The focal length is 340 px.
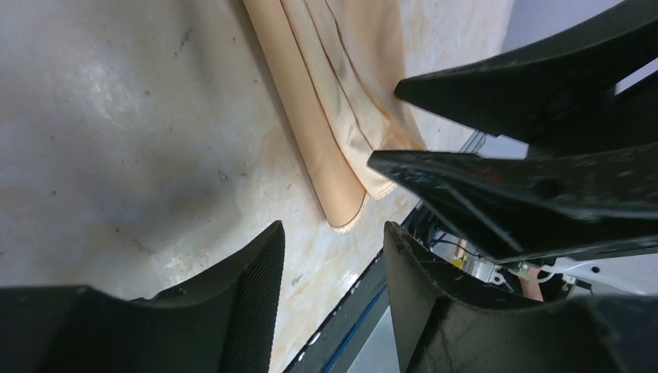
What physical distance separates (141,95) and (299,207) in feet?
0.355

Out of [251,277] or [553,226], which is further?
[553,226]

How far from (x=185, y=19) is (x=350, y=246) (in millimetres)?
212

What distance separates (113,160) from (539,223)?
15.6cm

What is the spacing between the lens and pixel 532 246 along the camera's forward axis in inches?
5.42

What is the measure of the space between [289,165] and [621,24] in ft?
0.474

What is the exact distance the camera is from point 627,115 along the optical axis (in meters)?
0.129

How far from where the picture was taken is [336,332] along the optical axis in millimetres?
311

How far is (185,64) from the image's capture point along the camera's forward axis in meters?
0.108

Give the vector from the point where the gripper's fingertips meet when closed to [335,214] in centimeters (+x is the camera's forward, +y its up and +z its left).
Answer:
(5.8, 0.2, -0.1)

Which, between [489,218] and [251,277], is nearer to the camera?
[251,277]

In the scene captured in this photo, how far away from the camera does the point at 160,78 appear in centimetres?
10.3

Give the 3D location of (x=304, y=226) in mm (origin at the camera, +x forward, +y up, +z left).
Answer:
(206, -24, 18)

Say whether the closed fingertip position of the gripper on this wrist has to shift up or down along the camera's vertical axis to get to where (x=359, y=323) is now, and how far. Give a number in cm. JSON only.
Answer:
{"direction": "down", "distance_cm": 12.6}

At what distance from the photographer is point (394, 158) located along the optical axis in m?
0.152

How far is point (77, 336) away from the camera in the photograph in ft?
0.111

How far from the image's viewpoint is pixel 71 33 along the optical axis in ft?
0.266

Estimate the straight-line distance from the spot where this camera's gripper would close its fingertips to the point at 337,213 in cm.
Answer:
5.7

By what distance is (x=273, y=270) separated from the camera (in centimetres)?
11.5

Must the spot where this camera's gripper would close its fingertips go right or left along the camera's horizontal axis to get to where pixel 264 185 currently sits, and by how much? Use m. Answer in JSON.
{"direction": "left", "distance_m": 0.034}

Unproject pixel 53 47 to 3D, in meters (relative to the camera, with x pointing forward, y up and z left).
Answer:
(0.079, 0.033, 0.067)

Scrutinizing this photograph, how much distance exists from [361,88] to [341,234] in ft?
0.393

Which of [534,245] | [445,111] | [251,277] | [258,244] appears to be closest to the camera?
[251,277]

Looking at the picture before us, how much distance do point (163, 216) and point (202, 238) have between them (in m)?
0.023

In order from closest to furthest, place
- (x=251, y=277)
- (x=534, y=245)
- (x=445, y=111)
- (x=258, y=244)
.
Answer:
1. (x=251, y=277)
2. (x=258, y=244)
3. (x=534, y=245)
4. (x=445, y=111)

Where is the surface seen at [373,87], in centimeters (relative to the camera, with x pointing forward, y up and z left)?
(18.0, 5.3, -2.1)
